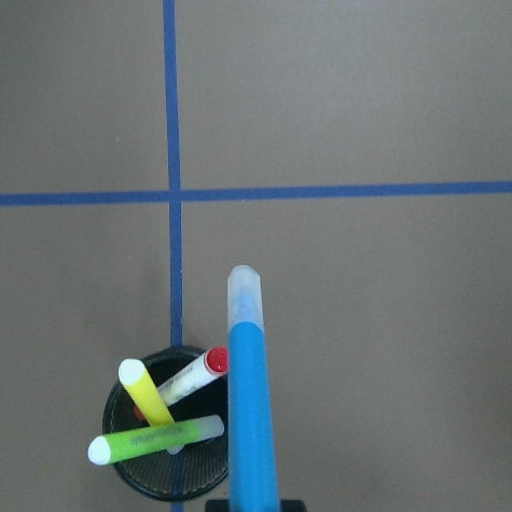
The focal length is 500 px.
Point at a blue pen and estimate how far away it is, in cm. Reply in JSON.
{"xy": [250, 436], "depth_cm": 16.1}
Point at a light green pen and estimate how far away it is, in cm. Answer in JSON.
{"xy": [119, 446], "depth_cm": 27.3}
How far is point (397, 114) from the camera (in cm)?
40.3
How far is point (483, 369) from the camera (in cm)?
39.2
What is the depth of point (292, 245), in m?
0.396
